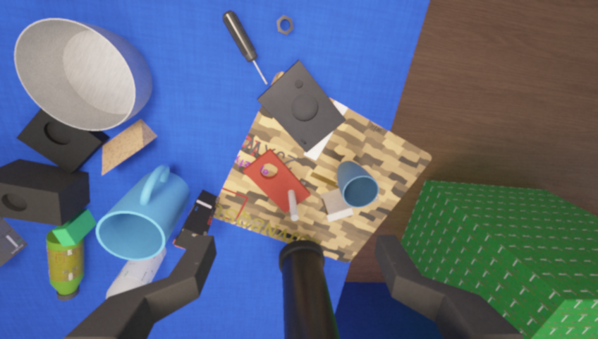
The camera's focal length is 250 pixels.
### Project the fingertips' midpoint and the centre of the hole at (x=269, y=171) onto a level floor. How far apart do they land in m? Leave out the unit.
0.08

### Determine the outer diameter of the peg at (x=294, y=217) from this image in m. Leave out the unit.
0.01

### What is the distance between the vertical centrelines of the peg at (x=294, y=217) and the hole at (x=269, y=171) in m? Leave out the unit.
0.05

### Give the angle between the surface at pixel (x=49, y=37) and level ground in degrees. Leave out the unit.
85

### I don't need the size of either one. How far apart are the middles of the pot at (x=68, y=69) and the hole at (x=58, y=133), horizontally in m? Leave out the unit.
0.10

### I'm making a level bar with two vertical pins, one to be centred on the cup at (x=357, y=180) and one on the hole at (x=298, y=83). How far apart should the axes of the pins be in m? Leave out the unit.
0.16

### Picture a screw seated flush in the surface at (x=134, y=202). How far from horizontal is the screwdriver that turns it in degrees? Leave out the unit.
0

